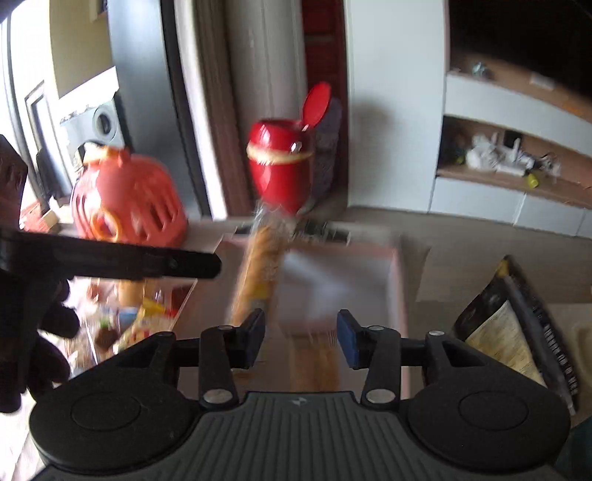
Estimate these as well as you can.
How far off is the black bag at (518,326) from whoever took this picture (inches)? -> 9.8
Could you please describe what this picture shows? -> The picture shows a black two-jawed gripper above a pale open container holding a tan packaged item, with a red canister, an orange-red slotted container and assorted packets nearby, in a room with white cabinets.
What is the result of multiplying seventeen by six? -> Seventeen multiplied by six is one hundred and two.
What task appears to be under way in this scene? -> The gripper appears to be picking up items from, or placing them into, an open container.
I'm trying to figure out if pixel (439,196) or pixel (228,79) is closer to the camera. Which? -> pixel (228,79)
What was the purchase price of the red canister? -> The price of the red canister cannot be determined from the photo.
How much farther off is pixel (210,167) than pixel (168,191) (inches)? -> 27.2
which one closer to camera, pixel (195,37) or the point at (396,281)? -> point at (396,281)
